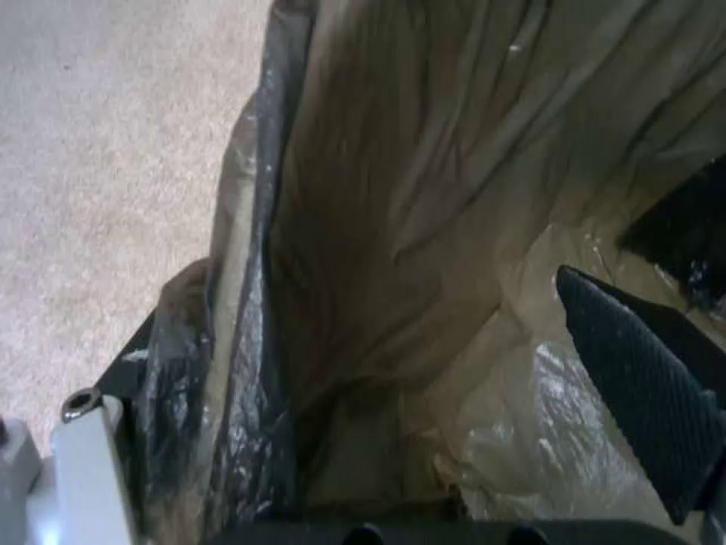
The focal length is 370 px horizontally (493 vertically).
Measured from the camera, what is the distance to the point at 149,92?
0.386 meters

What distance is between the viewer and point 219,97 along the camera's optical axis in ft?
1.238

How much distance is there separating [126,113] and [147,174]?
70 mm

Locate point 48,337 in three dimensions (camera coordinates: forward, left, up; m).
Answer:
(0.315, 0.271, -0.039)

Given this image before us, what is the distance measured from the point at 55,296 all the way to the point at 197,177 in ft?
0.475

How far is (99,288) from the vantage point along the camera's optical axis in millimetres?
322

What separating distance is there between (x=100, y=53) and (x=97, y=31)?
0.031 meters

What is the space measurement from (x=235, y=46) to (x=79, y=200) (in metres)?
0.194

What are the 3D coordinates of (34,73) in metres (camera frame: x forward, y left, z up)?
(0.408, 0.367, 0.169)

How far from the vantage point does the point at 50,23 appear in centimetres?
43.5

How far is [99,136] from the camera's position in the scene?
373 millimetres

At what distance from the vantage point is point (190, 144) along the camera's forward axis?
1.183 feet

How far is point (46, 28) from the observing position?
0.432 m

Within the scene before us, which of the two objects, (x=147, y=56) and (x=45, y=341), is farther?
(x=147, y=56)

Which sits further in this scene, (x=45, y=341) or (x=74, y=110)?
(x=74, y=110)

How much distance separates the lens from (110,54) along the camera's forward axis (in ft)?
1.344

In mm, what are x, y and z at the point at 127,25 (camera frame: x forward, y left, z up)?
(425, 275, 218)

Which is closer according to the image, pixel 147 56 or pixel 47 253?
pixel 47 253

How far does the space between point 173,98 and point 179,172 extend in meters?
0.073

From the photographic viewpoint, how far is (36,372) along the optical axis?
30.8 cm

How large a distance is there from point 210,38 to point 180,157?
0.122 metres
